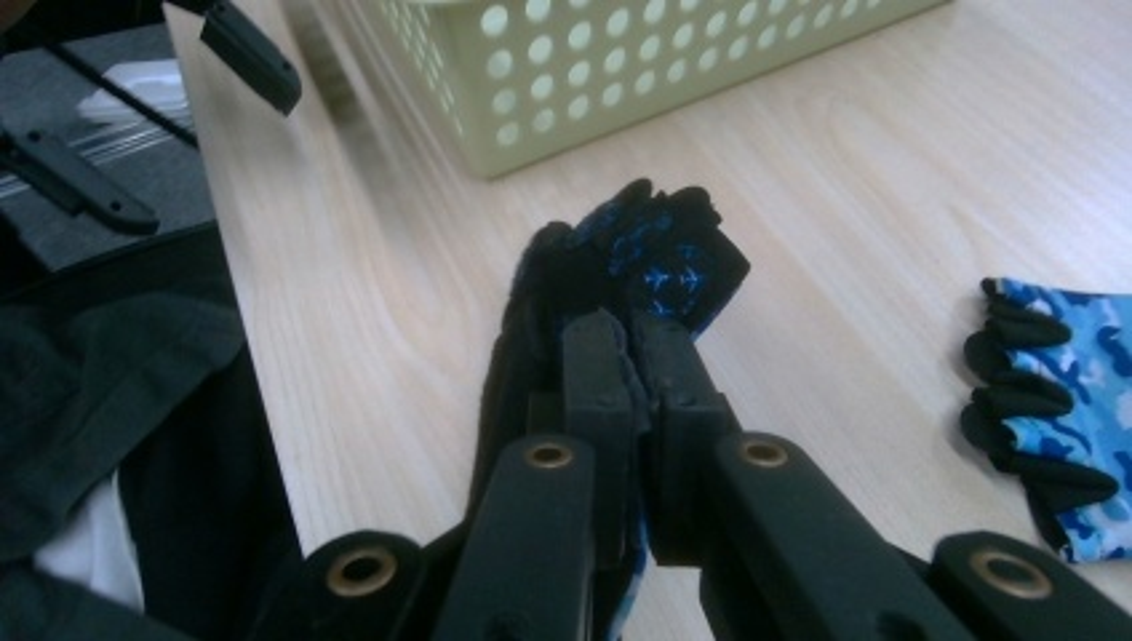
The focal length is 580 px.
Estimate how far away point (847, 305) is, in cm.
20.7
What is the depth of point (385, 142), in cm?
25.0
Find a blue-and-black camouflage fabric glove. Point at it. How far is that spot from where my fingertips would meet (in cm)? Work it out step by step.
Where the fingertips would meet: pixel (610, 354), depth: about 11.2 cm
Blue-and-black camouflage fabric glove: pixel (1047, 417), depth: about 17.2 cm
Forward = object depth - fingertip depth = 17.2 - 11.2 = 6.0 cm
Right of the fingertips: about 13.5 cm
Down from the fingertips: about 2.3 cm
Straight-line distance = sqrt(forward^2 + right^2 + down^2) = sqrt(6.0^2 + 13.5^2 + 2.3^2) = 15.0 cm
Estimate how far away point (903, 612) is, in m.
0.05
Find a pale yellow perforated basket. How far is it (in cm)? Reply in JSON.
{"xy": [543, 73], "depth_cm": 20.2}
